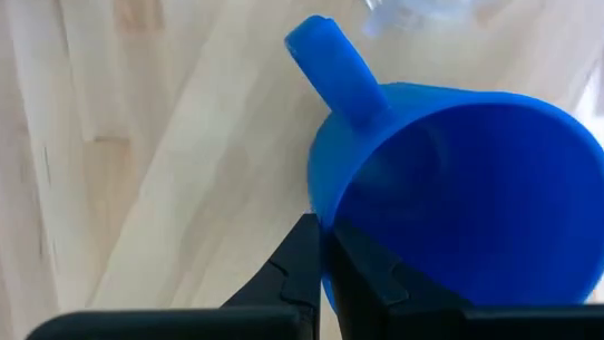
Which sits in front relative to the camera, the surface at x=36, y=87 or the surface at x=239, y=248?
the surface at x=239, y=248
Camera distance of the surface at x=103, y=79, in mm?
318 mm
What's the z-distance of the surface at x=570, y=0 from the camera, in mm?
198 mm
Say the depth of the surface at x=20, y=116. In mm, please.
315 mm
